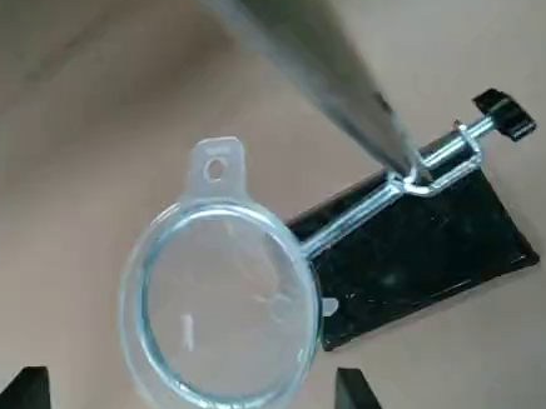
Along where the gripper points, the separation between its tips and the stand at 435,255 is 28.7 cm.
Relative to the end effector, the stand at 435,255 falls on the right.
